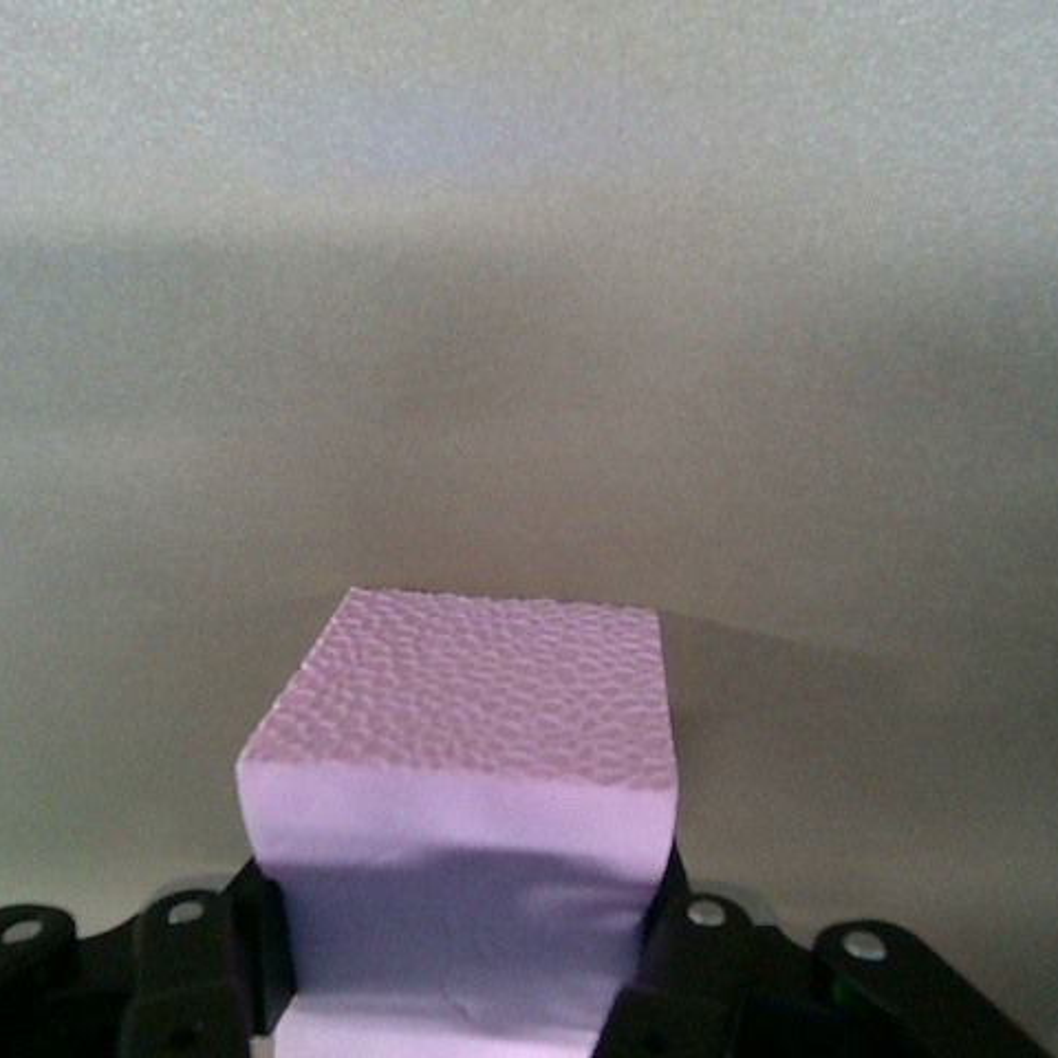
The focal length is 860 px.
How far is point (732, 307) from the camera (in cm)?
13.8
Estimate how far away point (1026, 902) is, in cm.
18.1
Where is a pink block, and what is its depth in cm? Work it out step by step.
Location: (461, 783)
Endpoints: (245, 823), (673, 823)
Size in pixels = 673 - 245 = 428 px
Physical size ≈ 5.8 cm
Distance = focal length × physical size / size in pixels = 860 × 5.8 / 428 = 11.7 cm
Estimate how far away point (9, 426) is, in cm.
15.8
